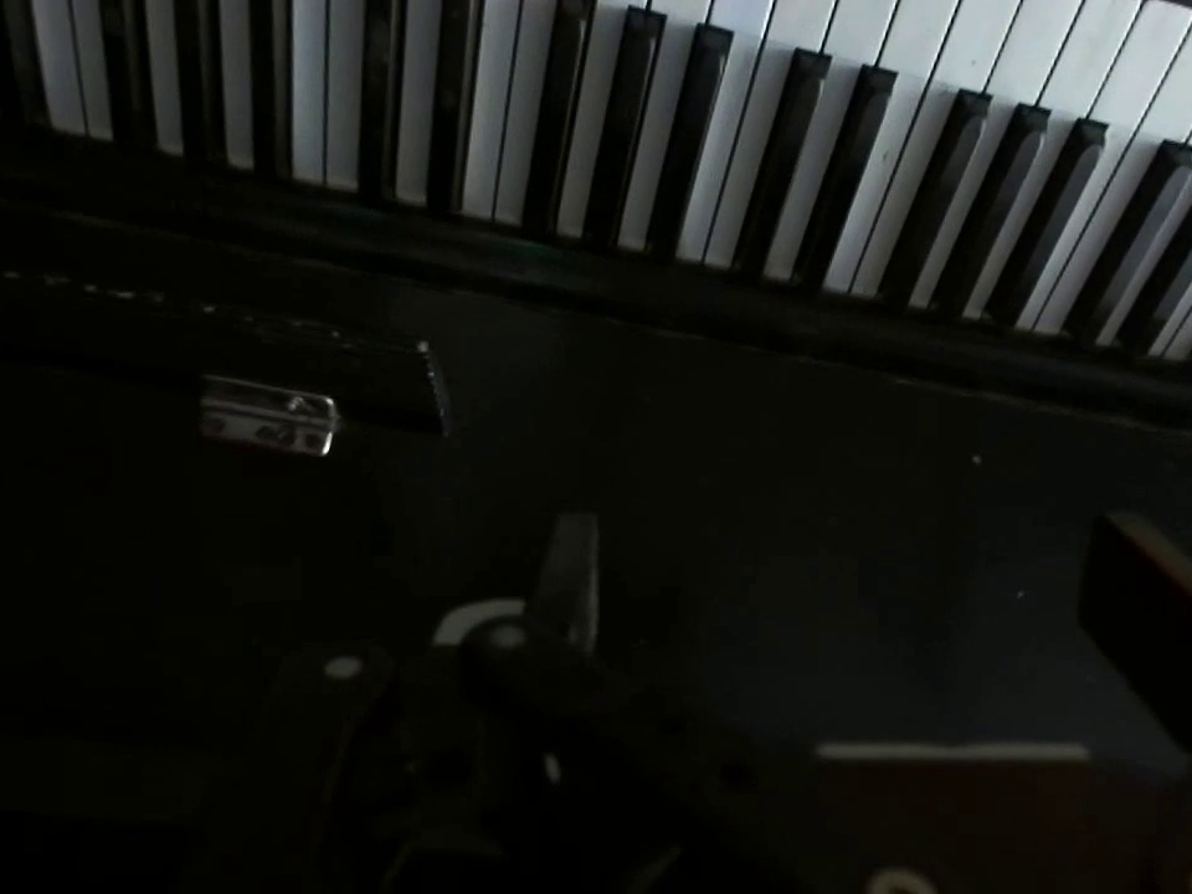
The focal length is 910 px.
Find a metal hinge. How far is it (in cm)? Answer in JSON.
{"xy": [270, 417], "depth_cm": 31.6}
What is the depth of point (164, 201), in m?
0.369
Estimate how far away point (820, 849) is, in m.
0.072
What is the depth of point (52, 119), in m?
0.368
